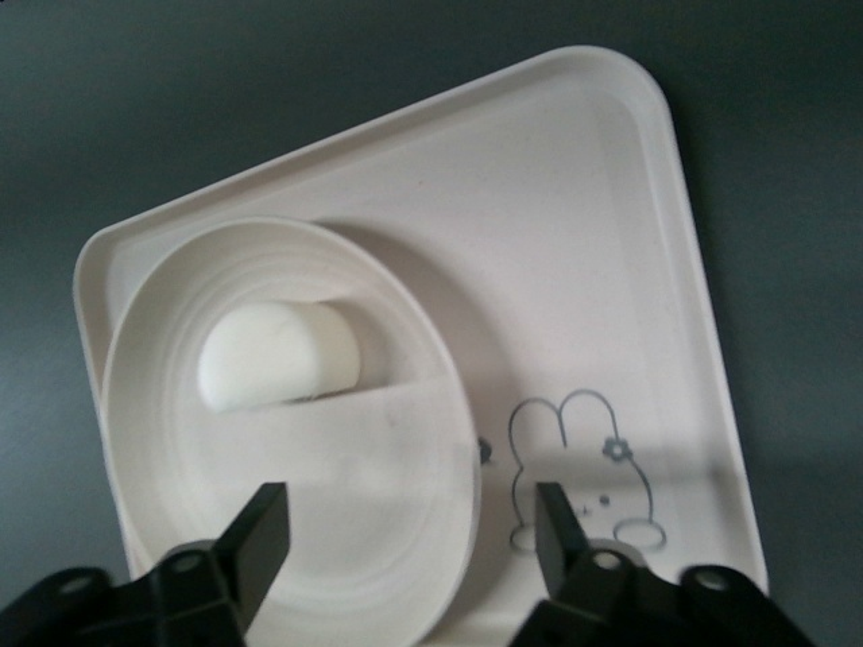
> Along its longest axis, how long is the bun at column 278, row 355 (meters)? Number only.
0.062
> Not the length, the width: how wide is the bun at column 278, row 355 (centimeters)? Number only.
3.8
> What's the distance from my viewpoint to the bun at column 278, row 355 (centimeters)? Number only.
19.7
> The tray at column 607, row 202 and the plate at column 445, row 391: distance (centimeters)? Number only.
9.4
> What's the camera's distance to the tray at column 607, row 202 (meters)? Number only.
0.184
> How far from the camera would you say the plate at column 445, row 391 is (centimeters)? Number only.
21.2
